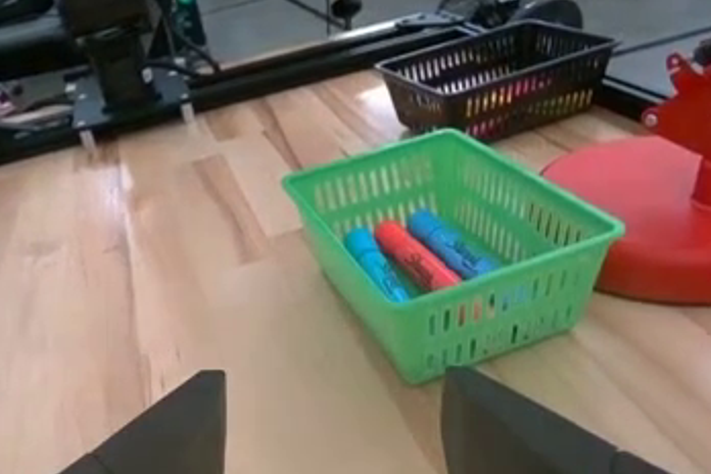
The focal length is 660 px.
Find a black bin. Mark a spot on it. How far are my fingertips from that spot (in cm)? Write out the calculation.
Where the fingertips would meet: at (339, 395), depth ≈ 10.9 cm
Black bin: at (497, 82), depth ≈ 48.0 cm
Forward = object depth − fingertip depth = 48.0 − 10.9 = 37.1 cm
Right of the fingertips ≈ 15.1 cm
Down from the fingertips ≈ -16.5 cm
Straight-line distance = √(forward² + right² + down²) = √(37.1² + 15.1² + (-16.5)²) = 43.3 cm
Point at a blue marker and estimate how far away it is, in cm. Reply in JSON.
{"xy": [442, 246], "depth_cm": 36.7}
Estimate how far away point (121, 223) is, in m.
0.52
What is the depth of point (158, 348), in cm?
36.9
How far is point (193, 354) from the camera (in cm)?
35.8
